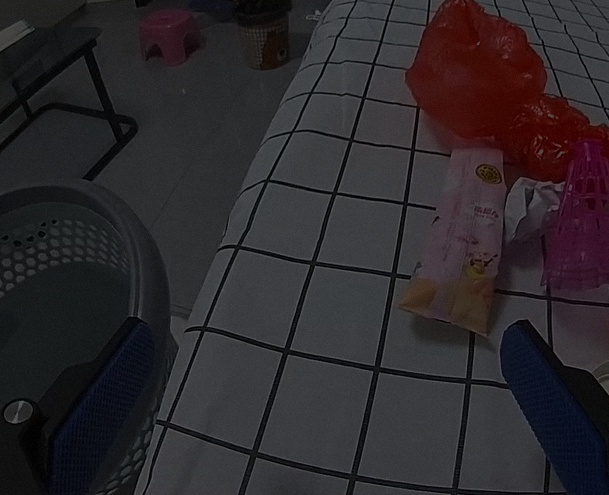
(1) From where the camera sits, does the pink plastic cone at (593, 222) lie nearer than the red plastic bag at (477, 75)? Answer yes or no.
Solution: yes
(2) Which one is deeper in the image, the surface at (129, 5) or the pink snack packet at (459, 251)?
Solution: surface at (129, 5)
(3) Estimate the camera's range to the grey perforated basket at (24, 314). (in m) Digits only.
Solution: 0.365
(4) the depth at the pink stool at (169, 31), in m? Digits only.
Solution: 1.722
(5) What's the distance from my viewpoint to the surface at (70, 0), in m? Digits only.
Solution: 2.313
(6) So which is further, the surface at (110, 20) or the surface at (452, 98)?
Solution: surface at (110, 20)
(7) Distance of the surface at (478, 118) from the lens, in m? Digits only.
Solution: 0.212
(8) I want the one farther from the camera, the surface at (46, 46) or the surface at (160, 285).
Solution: surface at (46, 46)
